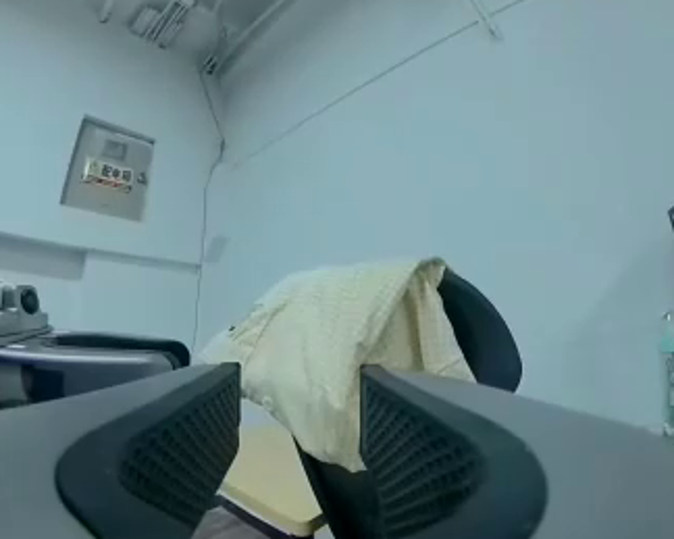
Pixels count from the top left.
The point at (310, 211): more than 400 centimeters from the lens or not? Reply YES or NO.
NO
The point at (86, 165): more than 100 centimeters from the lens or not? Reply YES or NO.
YES
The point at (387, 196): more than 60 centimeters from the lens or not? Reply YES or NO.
YES
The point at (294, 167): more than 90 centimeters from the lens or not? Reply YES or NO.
YES
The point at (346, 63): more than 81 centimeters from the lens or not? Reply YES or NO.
YES
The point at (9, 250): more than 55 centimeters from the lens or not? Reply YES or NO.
YES
